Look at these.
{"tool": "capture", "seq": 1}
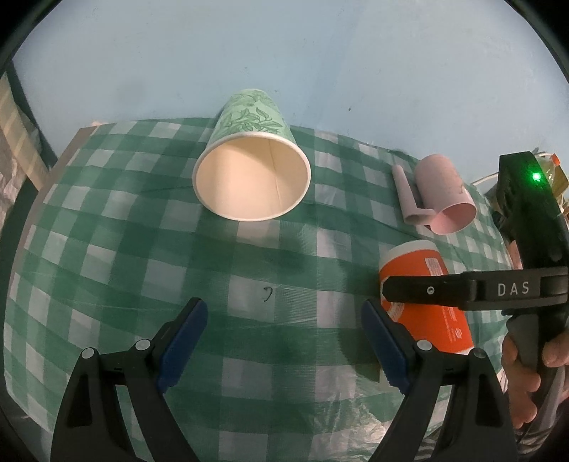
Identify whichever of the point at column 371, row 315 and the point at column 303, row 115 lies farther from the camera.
The point at column 303, row 115.
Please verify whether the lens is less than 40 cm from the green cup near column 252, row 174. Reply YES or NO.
YES.
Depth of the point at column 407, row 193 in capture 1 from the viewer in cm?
24 cm.
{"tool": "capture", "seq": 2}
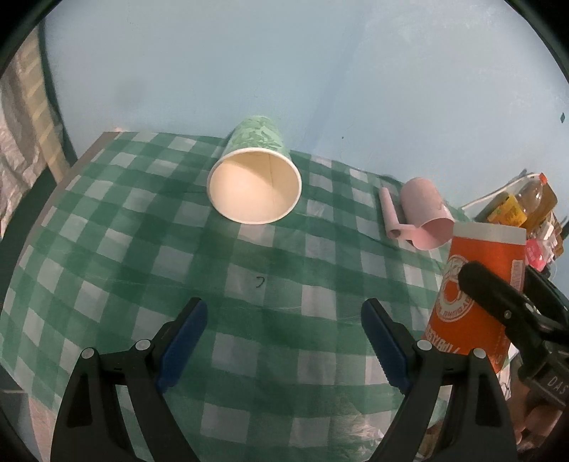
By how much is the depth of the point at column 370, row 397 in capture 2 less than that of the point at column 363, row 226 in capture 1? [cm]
7 cm.
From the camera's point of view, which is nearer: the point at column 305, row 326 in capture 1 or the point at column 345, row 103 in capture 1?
The point at column 305, row 326 in capture 1.
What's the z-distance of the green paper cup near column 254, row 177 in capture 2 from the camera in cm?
25 cm.
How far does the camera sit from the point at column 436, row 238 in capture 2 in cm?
28 cm.
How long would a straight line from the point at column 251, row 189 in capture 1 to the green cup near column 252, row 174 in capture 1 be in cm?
2 cm.
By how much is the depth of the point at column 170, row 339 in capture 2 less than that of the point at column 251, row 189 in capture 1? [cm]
12 cm.
